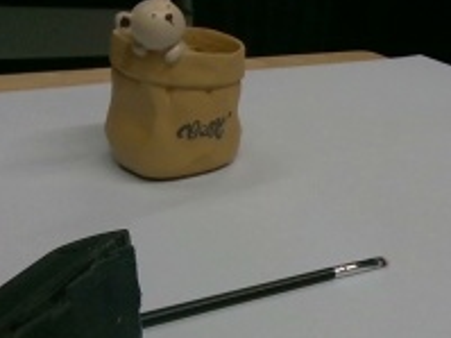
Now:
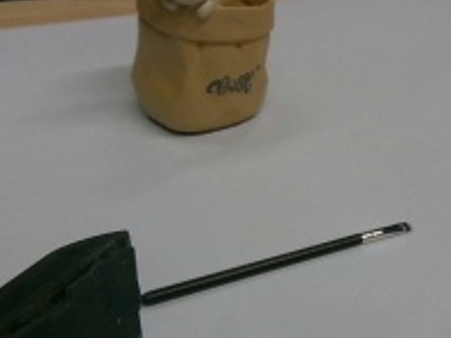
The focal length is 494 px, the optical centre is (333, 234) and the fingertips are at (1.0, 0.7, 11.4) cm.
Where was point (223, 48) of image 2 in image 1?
[192, 93]
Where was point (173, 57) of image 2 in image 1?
[143, 102]
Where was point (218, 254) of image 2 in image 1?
[186, 288]
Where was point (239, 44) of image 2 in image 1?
[208, 89]
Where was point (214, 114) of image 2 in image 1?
[185, 159]
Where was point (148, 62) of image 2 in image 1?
[119, 110]
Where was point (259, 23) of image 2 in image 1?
[229, 70]
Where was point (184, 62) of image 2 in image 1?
[154, 106]
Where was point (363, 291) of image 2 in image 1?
[336, 323]
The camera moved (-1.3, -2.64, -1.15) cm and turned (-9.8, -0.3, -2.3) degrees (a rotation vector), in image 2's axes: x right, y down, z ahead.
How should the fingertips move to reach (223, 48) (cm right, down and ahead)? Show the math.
Same point in image 1: (192, 93)
Lens distortion: small
With the camera's turn undone = (192, 93) rotated by (9.8, 0.3, 2.3) degrees = (193, -10)
Parallax in y = -10 - 48 = -58 px
Pixels from centre = -10 - 234 = -244 px
Depth = (focal length * move down - pixels from centre * move ahead) / parallax = (494 * (-2.64) - (-244) * (-1.15)) / (-58) = (-1304.16 - 280.6) / (-58) = -1584.76 / (-58) = 27.3 cm
Right of the camera = (x - centre x) * depth / focal length = (223 - 333) * 27.3 / 494 = -6.1 cm
Down from the camera = (y - centre y) * depth / focal length = (48 - 234) * 27.3 / 494 = -10.3 cm
From the fingertips = (right, down, depth) - fingertips = (-6.1, -10.3, 27.3) - (1.0, 0.7, 11.4) = (-7.1, -11.0, 15.9) cm
Would the fingertips close on that exact spot? no
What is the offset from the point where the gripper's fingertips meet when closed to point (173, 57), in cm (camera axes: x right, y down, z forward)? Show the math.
Same point in image 1: (143, 102)
Lens distortion: small
With the camera's turn undone = (143, 102) rotated by (9.8, 0.3, 2.3) degrees = (141, -2)
Parallax in y = -2 - 57 = -59 px
Pixels from centre = -2 - 234 = -236 px
Depth = (focal length * move down - pixels from centre * move ahead) / parallax = (494 * (-2.64) - (-236) * (-1.15)) / (-59) = (-1304.16 - 271.4) / (-59) = -1575.56 / (-59) = 26.7 cm
Right of the camera = (x - centre x) * depth / focal length = (173 - 333) * 26.7 / 494 = -8.6 cm
Down from the camera = (y - centre y) * depth / focal length = (57 - 234) * 26.7 / 494 = -9.6 cm
From the fingertips = (right, down, depth) - fingertips = (-8.6, -9.6, 26.7) - (1.0, 0.7, 11.4) = (-9.6, -10.3, 15.3) cm
Would the fingertips close on that exact spot? no
